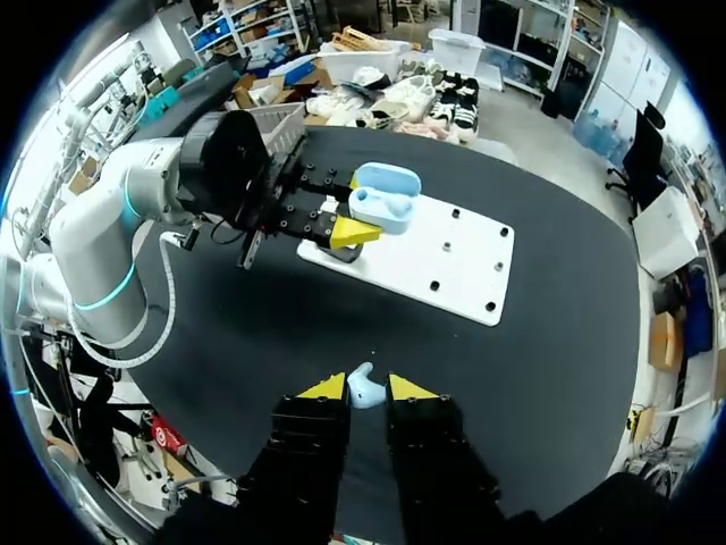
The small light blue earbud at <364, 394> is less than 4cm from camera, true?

No

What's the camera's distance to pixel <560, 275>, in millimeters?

296mm

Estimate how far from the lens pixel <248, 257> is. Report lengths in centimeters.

17.2cm

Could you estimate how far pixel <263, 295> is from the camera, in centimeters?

33.1cm

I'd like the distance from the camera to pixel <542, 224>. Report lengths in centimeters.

32.7cm

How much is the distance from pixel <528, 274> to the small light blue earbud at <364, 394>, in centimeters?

32.7cm

